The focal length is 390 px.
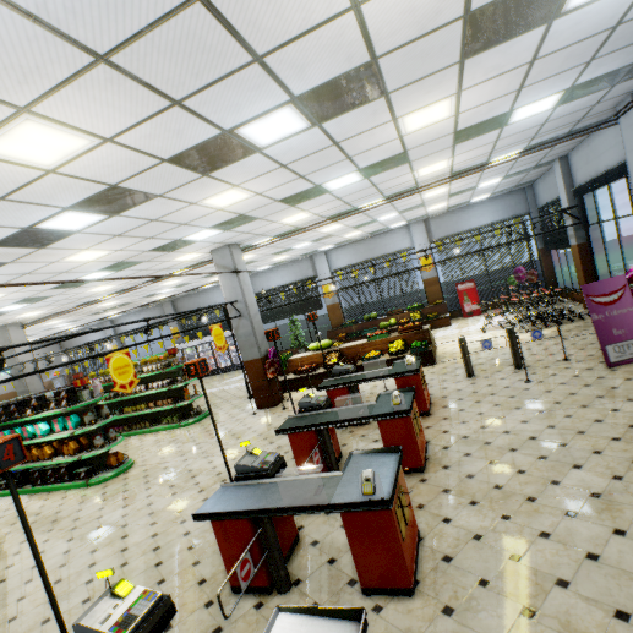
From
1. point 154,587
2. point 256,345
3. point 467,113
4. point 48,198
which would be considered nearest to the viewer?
point 154,587

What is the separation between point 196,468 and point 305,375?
17.1 ft

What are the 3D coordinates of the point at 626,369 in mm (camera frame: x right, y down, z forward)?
(5821, 1015, 7491)

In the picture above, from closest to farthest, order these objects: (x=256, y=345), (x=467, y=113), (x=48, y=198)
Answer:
(x=48, y=198)
(x=467, y=113)
(x=256, y=345)

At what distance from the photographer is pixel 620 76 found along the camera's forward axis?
672 cm

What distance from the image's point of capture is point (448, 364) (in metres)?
11.2

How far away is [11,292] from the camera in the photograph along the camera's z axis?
9573 mm

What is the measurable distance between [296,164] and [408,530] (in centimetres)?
539

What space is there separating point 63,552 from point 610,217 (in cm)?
6262

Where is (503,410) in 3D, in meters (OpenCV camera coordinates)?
(3.36, 1.72, 7.08)

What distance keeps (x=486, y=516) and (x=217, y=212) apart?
675 cm

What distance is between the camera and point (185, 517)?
620cm

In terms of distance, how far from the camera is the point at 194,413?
12.5 m

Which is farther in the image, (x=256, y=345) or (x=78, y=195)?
(x=256, y=345)

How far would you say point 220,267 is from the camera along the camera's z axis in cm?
1156

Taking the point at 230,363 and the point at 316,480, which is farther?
the point at 230,363

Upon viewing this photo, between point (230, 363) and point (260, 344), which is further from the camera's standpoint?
point (230, 363)

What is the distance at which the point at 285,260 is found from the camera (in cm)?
1987

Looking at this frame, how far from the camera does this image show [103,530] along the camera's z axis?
6491 mm

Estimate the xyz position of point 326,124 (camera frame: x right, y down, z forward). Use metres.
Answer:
(0.12, -2.49, 5.22)

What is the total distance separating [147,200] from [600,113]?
9.43 m

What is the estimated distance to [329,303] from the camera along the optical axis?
20866 millimetres

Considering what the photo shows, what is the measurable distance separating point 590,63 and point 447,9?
11.8 feet
